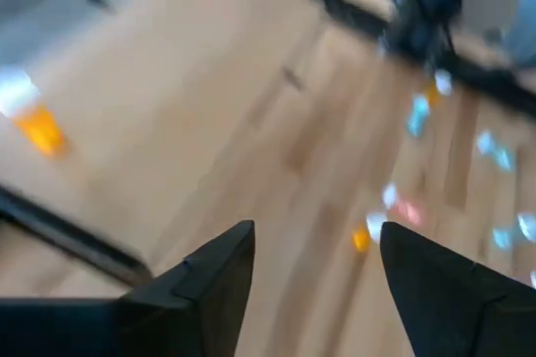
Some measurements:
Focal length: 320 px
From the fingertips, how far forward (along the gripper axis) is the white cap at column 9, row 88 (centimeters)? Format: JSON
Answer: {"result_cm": 12.1}
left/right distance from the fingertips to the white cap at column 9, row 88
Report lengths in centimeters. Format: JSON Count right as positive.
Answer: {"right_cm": -19.9}
